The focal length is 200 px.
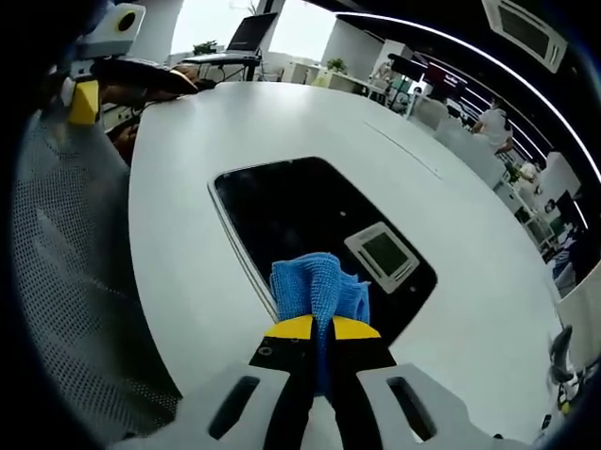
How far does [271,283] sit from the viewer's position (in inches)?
5.28

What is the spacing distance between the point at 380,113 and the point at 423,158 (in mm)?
423

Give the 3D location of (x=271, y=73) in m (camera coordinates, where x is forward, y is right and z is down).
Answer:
(3.232, -0.645, -3.162)

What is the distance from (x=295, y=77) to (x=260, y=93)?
150.17 inches

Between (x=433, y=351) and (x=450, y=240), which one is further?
(x=450, y=240)

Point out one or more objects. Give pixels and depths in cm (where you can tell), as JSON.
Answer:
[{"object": "mirror", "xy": [310, 234]}, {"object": "blue cleaning cloth", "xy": [317, 291], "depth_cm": 11.1}, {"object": "white counter", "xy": [395, 169], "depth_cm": 33.4}]

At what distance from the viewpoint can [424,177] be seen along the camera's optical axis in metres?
0.357

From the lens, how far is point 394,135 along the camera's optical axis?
0.521 metres

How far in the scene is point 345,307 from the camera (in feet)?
0.361

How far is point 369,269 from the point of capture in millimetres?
163

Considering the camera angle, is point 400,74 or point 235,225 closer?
point 235,225

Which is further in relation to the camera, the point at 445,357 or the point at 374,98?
the point at 374,98

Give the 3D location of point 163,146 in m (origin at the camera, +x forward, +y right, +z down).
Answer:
(0.230, -0.208, -0.118)

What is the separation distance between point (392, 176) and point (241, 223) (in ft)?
0.858

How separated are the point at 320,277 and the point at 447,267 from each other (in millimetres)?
186

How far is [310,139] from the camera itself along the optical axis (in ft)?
1.060

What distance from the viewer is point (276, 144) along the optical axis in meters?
0.282

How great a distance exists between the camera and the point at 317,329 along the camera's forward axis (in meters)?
0.095
